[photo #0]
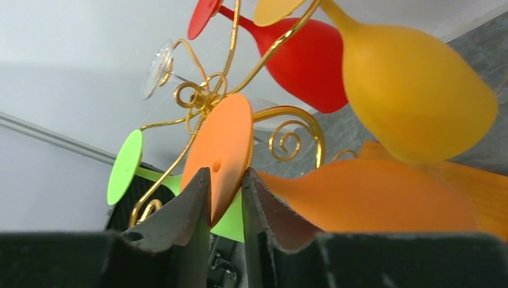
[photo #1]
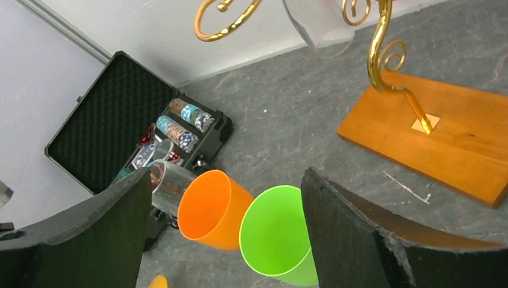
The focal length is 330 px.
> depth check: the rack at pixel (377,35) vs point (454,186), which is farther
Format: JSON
{"value": "point (454,186)"}
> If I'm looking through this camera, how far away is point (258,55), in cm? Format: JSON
{"value_cm": 76.4}
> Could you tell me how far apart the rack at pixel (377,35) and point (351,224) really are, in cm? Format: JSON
{"value_cm": 27.1}
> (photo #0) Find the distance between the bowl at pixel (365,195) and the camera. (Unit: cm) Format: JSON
{"value_cm": 19.0}
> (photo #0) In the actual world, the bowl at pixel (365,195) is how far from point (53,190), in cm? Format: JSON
{"value_cm": 96.0}
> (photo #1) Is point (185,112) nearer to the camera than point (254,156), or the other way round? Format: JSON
{"value": "point (254,156)"}
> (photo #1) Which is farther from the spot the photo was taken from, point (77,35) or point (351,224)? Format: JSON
{"value": "point (77,35)"}
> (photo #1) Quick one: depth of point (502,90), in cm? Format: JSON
{"value_cm": 41.0}
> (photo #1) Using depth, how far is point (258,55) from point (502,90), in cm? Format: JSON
{"value_cm": 47.7}
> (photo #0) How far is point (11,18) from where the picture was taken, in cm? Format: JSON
{"value_cm": 56.0}
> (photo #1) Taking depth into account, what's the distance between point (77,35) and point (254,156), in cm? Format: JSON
{"value_cm": 64.5}
